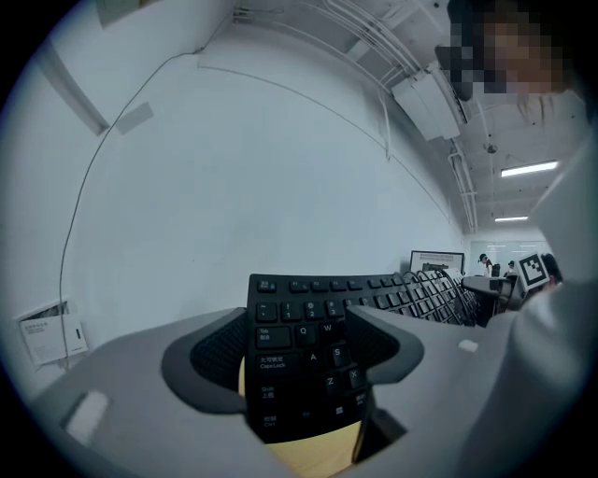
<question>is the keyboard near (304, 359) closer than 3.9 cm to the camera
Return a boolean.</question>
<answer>false</answer>
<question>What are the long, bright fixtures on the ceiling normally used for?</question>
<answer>Lighting the room</answer>
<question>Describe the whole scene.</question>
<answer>A wide-angle camera looks past two dark gripper fingers at a black computer keyboard in front of a plain white wall. Pipes and lit ceiling lights run overhead, and a few people can be seen far off on the right. Part of the upper right corner is pixelated.</answer>
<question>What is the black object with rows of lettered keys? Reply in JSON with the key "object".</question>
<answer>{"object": "keyboard"}</answer>
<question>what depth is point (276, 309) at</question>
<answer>About 10.0 cm.</answer>
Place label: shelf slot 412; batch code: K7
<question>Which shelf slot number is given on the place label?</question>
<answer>Slot 412</answer>
